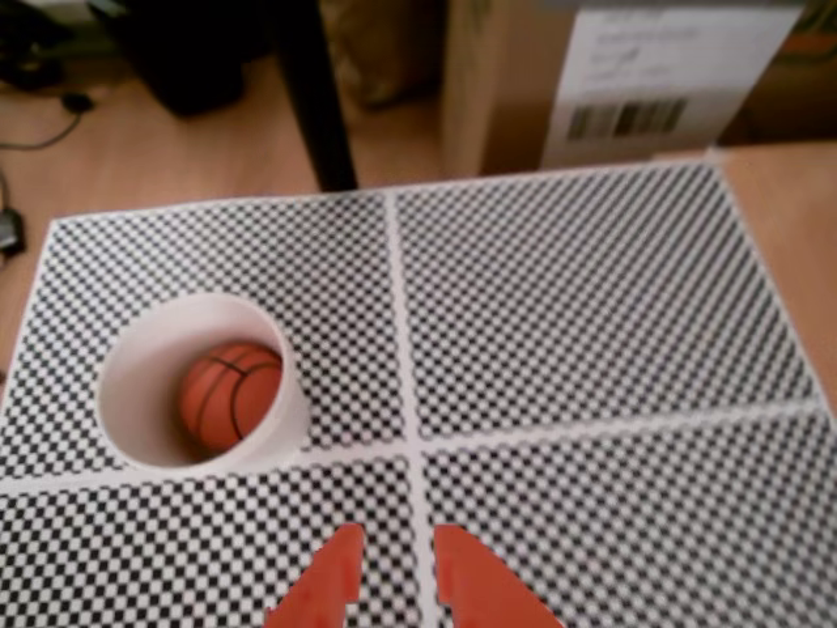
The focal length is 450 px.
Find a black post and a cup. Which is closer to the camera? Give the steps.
Black post: pixel (314, 92), depth: about 30.6 cm
Cup: pixel (157, 378), depth: about 25.0 cm
Comparison: 25.0 < 30.6
Answer: cup
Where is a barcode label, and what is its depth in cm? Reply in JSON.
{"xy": [628, 79], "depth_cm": 47.5}
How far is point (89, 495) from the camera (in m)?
0.283
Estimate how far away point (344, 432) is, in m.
0.300
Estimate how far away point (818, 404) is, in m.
0.314
